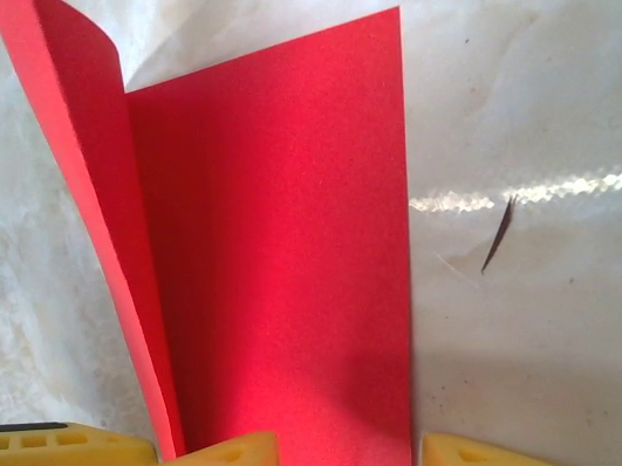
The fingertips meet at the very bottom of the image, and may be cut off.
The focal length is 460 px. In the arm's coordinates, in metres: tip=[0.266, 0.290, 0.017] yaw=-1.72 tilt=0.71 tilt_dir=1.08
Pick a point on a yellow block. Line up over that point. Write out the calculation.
Yellow block: at (45, 461)
Spot straight below the gripper: (368, 441)
Offset right in the image ≈ -0.107 m
Offset up in the image ≈ -0.035 m
Image right, in the arm's axes = (cos(yaw), sin(yaw)) = (cos(-1.72), sin(-1.72)) = (-0.149, -0.989)
Image up, in the arm's axes = (-sin(yaw), cos(yaw)) = (0.989, -0.149)
Move = offset right × image right + offset up × image up = -0.107 × (-0.149, -0.989) + (-0.035) × (0.989, -0.149) = (-0.019, 0.111) m
Goal = tip + move = (0.266, 0.290) + (-0.019, 0.111) = (0.247, 0.401) m
Distance to move = √((-0.019)² + 0.111²) = 0.113 m
Lined up already (within 0.02 m)? 0.113 ≥ 0.02, so no
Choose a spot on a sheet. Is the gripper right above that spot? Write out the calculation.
Sheet: at (291, 297)
Spot straight below the gripper: (368, 441)
Offset right in the image ≈ -0.019 m
Offset up in the image ≈ 0.028 m
Image right, in the arm's axes = (cos(yaw), sin(yaw)) = (cos(-1.72), sin(-1.72)) = (-0.149, -0.989)
Image up, in the arm's axes = (-sin(yaw), cos(yaw)) = (0.989, -0.149)
Move = offset right × image right + offset up × image up = -0.019 × (-0.149, -0.989) + 0.028 × (0.989, -0.149) = (0.031, 0.015) m
Goal = tip + move = (0.266, 0.290) + (0.031, 0.015) = (0.297, 0.305) m
Distance to move = √(0.031² + 0.015²) = 0.034 m
Lined up (within 0.02 m)? 0.034 ≥ 0.02, so no
